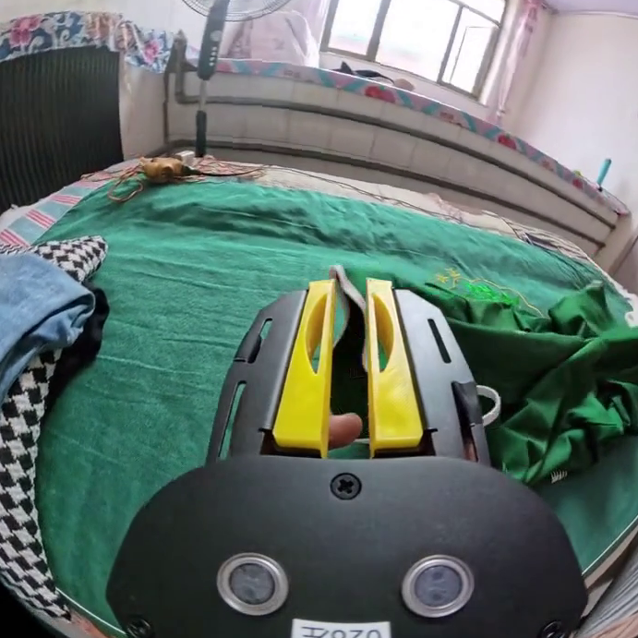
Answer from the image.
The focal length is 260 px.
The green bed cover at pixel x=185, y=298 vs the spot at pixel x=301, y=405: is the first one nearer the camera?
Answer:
nope
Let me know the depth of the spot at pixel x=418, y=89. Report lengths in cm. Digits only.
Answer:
228.5
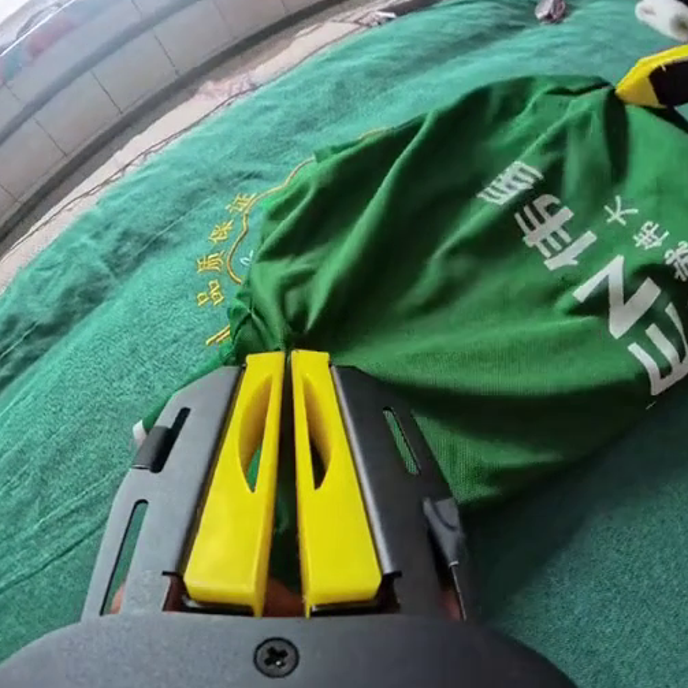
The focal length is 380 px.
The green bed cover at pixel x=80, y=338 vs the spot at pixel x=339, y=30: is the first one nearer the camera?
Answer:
yep
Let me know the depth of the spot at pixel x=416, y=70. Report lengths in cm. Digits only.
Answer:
43.8
